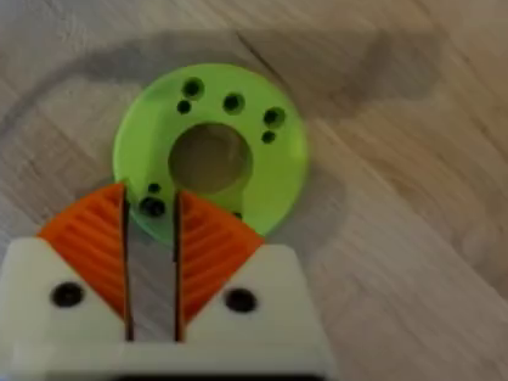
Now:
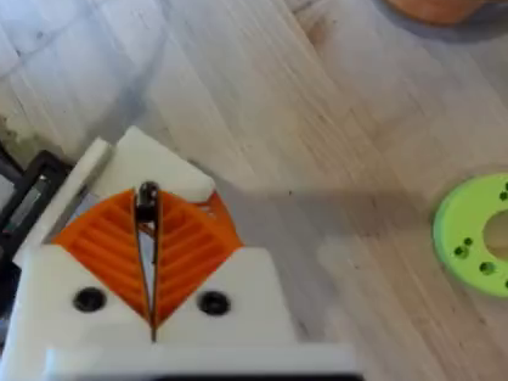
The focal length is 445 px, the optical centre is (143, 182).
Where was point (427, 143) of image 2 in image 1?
[72, 50]
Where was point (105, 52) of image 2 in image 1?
out of view
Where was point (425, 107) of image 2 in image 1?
out of view
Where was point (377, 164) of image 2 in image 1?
[16, 107]
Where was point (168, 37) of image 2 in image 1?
out of view
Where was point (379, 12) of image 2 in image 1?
out of view
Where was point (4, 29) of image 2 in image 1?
out of view
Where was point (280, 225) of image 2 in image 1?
out of view
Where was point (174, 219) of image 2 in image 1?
on the gripper
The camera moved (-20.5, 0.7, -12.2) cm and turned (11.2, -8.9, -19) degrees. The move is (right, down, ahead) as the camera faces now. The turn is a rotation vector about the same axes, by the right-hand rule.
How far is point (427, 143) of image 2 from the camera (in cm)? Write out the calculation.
Same point in image 1: (72, 50)
Lens distortion: small
Corrected for the turn = (72, 50) rotated by (-11.2, 8.9, 19) degrees = (173, 136)
Shift in x = 173 - 427 = -254 px
Pixels from centre = 173 - 143 = 30 px
Depth = (focal length · move right - pixels from centre · move ahead) / shift = (445 · (-20.5) - 30 · (-12.2)) / (-254) = (-9122.5 - (-366)) / (-254) = -8756.5 / (-254) = 34.5 cm
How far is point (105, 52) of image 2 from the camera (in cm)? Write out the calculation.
Same point in image 1: out of view, so can't triangulate
Depth ≈ 40.8 cm
